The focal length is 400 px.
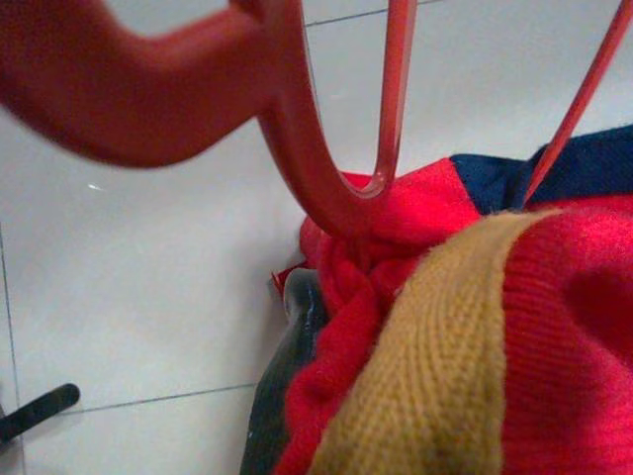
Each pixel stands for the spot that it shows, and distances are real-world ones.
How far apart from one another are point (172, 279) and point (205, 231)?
0.303 feet

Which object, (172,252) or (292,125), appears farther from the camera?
(172,252)

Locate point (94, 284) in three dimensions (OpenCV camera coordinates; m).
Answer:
(-0.366, 0.074, 0.640)

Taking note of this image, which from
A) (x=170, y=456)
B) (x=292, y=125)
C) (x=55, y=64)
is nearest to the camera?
(x=55, y=64)

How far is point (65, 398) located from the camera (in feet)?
2.01

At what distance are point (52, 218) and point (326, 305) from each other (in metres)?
0.72

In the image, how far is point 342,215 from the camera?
0.07 m

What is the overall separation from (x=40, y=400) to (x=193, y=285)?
28.9cm

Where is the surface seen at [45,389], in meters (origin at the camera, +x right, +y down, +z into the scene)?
(-0.446, 0.242, 0.640)

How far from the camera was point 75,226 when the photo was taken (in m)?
0.64

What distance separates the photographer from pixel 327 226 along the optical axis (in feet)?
0.23

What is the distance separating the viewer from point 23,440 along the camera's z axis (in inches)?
25.39

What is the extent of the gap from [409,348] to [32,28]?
5.0cm

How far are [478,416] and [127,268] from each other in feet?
2.22

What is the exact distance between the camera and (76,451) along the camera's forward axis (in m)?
0.64

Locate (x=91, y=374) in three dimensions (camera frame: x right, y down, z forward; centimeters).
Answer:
(-36.9, 21.7, 63.8)

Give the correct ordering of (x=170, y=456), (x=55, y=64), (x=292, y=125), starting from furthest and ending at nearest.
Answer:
(x=170, y=456), (x=292, y=125), (x=55, y=64)

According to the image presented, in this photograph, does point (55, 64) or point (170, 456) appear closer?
point (55, 64)

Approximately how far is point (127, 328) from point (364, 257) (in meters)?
0.66

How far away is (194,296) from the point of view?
0.63 m

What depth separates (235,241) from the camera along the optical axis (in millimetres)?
622

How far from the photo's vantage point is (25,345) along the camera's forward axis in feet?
2.11

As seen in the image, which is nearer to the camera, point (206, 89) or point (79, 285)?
point (206, 89)
